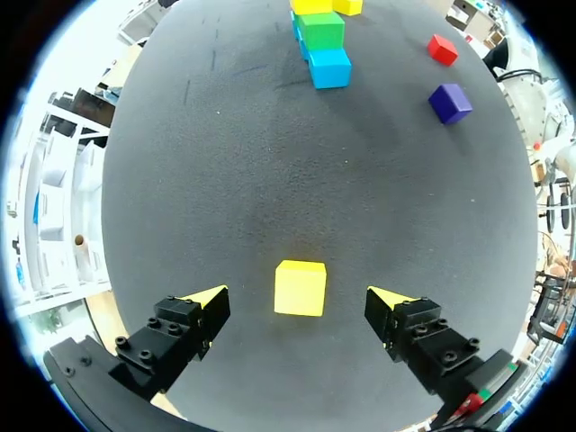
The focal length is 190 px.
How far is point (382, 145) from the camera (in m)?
0.133
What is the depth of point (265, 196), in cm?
14.1
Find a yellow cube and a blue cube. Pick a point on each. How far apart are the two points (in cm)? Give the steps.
Yellow cube: pixel (301, 279), depth ≈ 10.8 cm
Blue cube: pixel (330, 67), depth ≈ 11.0 cm
Difference across the image ≈ 15.5 cm
Depth difference = 11.0 - 10.8 = 0.2 cm
Distance = √(difference across the image² + depth difference²) = √(15.5² + 0.2²) = 15.5 cm
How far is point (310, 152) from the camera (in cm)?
13.9
